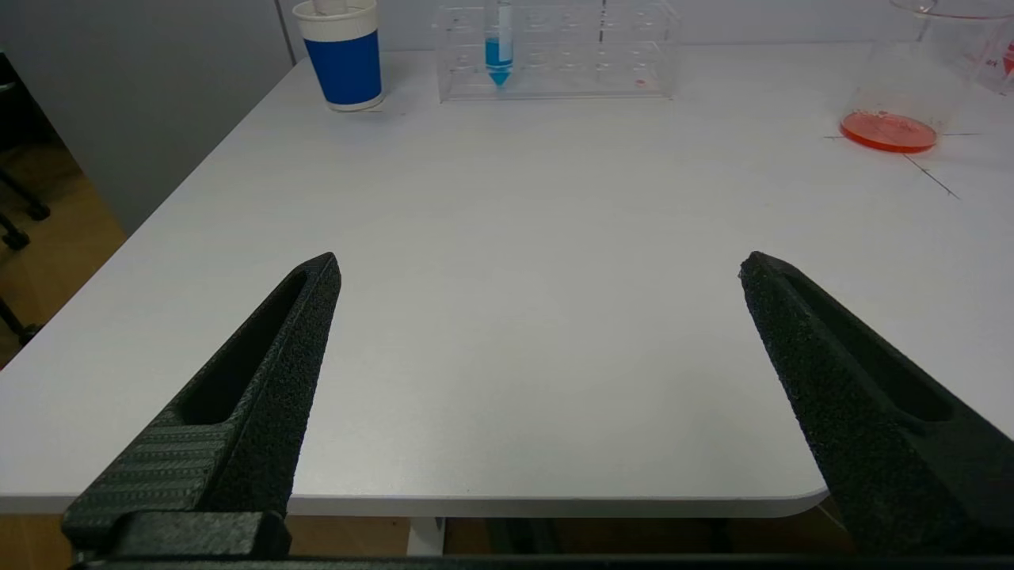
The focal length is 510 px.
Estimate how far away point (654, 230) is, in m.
0.347
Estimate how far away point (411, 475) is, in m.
0.221
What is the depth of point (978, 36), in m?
0.352
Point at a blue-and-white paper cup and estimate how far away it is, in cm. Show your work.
Location: (339, 36)
Edges: (311, 57), (378, 52)
Span in pixels = sqrt((378 - 311)^2 + (57 - 52)^2) = 67 px
Real span: about 6.4 cm
Depth = focal length * real span / span in pixels = 510 * 6.4 / 67 = 48.7 cm
